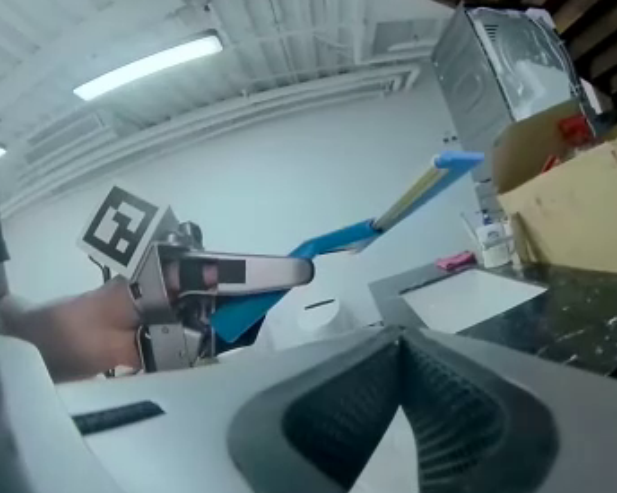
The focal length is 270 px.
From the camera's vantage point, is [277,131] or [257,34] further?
[277,131]

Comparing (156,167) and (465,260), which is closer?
(465,260)

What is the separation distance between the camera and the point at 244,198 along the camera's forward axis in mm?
2923

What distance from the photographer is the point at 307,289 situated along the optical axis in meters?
2.838

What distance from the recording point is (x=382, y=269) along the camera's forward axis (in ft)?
8.933

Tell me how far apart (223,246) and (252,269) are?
2.858 metres

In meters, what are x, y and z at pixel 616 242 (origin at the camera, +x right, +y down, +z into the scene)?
(0.577, 0.022, 0.308)

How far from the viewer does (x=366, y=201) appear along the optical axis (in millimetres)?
2732

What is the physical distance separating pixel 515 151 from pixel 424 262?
214.0cm

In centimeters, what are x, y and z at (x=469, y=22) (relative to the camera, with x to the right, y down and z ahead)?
(63.7, -98.5, 78.9)

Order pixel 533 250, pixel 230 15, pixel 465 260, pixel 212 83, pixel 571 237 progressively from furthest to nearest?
pixel 212 83 → pixel 230 15 → pixel 465 260 → pixel 533 250 → pixel 571 237

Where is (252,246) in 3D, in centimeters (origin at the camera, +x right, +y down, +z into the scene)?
(-57.9, 0.5, 291.5)

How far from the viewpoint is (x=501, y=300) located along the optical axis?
0.529m

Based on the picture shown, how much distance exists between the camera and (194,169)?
3007 millimetres

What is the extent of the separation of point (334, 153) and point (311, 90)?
2.267ft

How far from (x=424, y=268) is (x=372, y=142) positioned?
200.5 centimetres

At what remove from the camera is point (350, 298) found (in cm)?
277.4

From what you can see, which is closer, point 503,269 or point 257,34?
point 503,269

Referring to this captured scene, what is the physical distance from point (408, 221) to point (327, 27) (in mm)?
2007

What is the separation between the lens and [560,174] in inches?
15.29

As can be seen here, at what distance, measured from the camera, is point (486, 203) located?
1194 millimetres

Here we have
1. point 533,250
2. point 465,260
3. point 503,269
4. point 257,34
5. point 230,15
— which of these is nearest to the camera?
point 533,250

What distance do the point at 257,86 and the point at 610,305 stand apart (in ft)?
10.618
